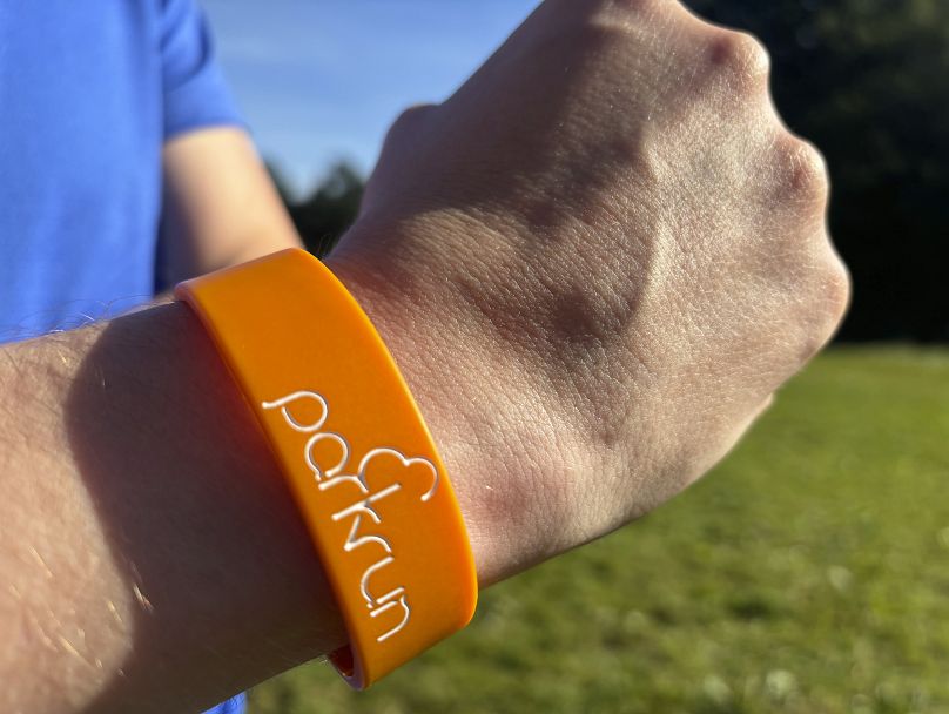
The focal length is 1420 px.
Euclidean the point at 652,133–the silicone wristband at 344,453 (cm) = 8.3
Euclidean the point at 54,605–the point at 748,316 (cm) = 13.4
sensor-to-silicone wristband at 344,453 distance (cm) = 22.8
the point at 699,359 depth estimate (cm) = 26.1
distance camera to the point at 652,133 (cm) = 25.9
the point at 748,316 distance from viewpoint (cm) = 26.6
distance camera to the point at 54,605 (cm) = 21.3
